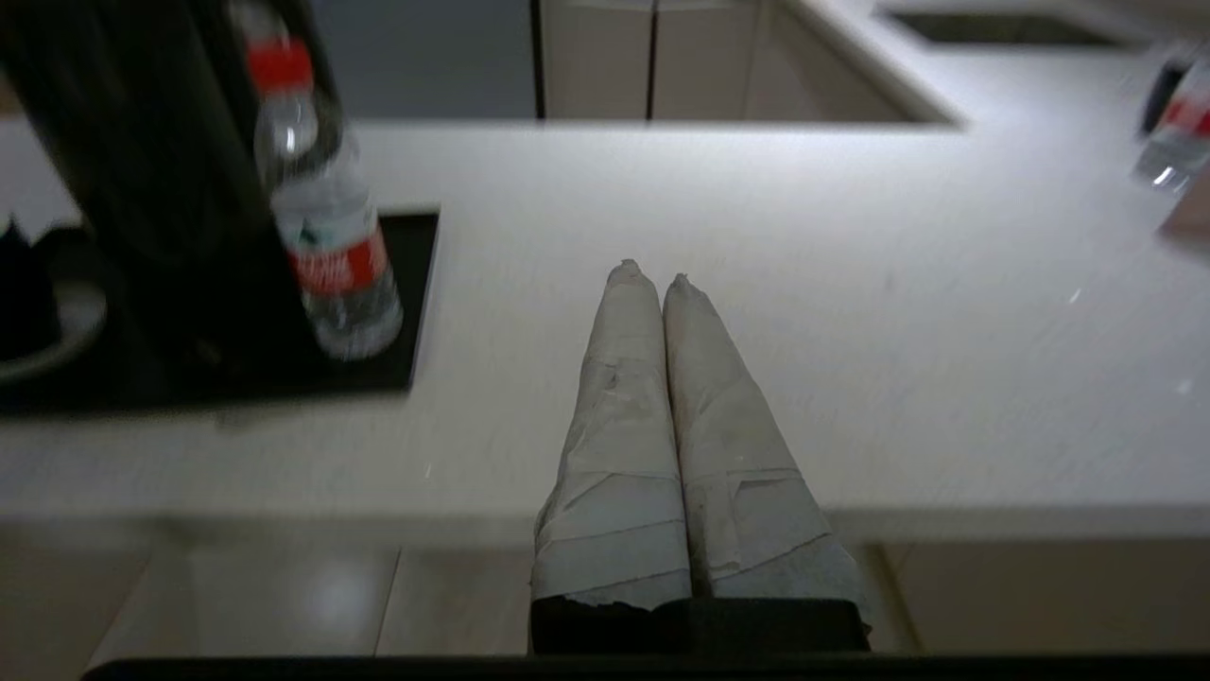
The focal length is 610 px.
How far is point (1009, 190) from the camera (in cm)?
66.3
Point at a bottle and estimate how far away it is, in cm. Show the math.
Pixel: (304, 148)
Endpoints: (269, 43), (372, 355)
Apparent size = √((372 − 269)² + (355 − 43)²) = 329 px
Physical size ≈ 21.0 cm
Depth = focal length × physical size / apparent size = 610 × 21.0 / 329 = 38.9 cm
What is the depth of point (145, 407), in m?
0.403
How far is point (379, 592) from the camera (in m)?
1.106
